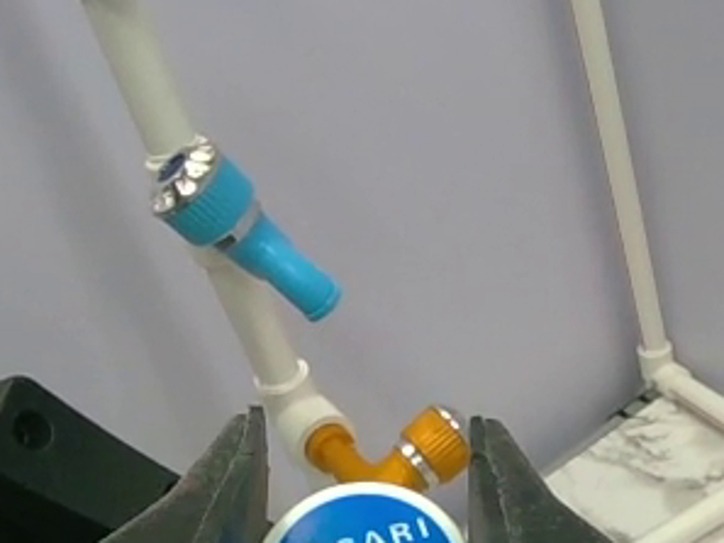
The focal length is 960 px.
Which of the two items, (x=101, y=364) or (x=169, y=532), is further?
(x=101, y=364)

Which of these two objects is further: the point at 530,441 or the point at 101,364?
the point at 530,441

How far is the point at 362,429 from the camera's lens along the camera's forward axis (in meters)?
0.818

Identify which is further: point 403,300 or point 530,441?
point 530,441

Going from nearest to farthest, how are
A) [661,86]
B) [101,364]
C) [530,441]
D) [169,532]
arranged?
[169,532], [101,364], [661,86], [530,441]

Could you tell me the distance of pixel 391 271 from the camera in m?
0.790

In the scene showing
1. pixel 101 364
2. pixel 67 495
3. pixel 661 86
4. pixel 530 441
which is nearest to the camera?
pixel 67 495

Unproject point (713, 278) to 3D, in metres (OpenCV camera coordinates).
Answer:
(0.310, 0.007, 0.825)

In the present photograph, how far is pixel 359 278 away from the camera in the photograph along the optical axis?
77.6 cm

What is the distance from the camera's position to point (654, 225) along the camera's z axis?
0.863m

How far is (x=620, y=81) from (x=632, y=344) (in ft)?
0.943

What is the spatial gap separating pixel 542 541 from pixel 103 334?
0.625 m

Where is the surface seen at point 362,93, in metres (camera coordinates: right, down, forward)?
(0.001, -0.133, 0.730)

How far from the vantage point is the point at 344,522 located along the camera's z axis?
0.358 feet

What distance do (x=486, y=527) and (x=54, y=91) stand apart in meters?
0.582

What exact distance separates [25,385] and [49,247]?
48.5cm

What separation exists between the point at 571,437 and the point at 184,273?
1.493 ft

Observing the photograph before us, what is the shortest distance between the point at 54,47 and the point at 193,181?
281mm

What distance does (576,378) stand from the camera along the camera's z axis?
931 millimetres

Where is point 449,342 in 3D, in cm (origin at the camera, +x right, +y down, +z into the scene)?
(7.8, 6.3, 84.1)

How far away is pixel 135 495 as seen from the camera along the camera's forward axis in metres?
0.191

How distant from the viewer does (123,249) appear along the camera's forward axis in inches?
26.50

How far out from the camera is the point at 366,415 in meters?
0.817
